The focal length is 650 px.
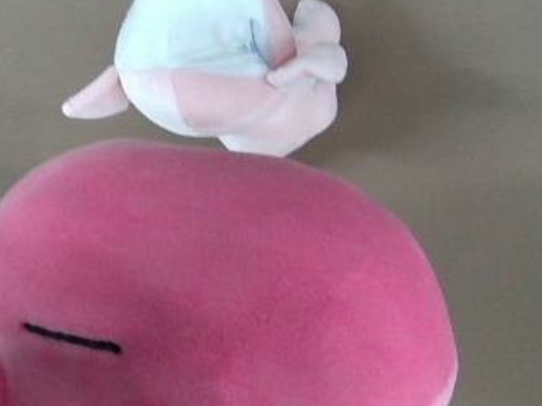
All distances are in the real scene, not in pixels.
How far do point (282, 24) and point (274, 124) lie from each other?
8.5cm

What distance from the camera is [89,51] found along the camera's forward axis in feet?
1.80

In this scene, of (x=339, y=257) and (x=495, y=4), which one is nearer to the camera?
(x=339, y=257)

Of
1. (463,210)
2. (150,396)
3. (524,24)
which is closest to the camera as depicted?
(150,396)

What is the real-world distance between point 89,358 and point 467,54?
36.2 centimetres

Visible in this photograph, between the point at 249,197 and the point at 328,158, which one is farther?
the point at 328,158

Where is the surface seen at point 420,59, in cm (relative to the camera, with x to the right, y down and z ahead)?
(10.0, -9.8, 46.4)

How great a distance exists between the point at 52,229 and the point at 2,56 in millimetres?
469

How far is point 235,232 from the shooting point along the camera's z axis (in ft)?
0.60

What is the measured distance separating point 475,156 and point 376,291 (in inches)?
12.20

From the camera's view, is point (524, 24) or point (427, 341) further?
point (524, 24)

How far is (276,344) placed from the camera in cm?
17.5

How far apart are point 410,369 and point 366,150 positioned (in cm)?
32.2

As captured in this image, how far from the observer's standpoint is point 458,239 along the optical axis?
19.39 inches

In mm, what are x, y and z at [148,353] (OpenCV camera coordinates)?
(-33, 40, 171)

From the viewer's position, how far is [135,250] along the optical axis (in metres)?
0.18

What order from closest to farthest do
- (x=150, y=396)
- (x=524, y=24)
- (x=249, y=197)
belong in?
(x=150, y=396)
(x=249, y=197)
(x=524, y=24)

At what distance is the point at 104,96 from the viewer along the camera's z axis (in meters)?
0.38

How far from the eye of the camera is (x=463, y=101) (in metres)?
0.46

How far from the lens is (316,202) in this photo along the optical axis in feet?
0.65

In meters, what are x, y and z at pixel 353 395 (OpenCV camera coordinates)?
(0.022, 0.052, 0.179)

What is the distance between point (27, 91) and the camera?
58.3cm

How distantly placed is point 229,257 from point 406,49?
0.33 metres
